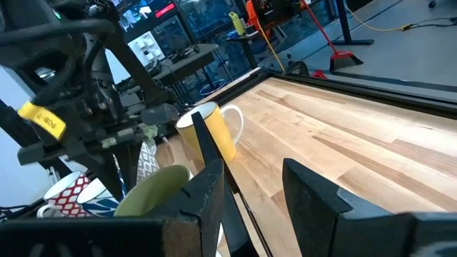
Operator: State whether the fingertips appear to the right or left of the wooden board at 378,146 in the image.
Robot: left
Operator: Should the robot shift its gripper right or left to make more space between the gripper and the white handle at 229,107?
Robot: right
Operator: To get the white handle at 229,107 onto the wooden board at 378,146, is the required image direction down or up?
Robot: down
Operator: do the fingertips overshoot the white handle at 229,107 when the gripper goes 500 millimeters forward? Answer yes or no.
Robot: Yes.
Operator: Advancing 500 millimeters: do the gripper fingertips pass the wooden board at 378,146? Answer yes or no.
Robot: Yes.
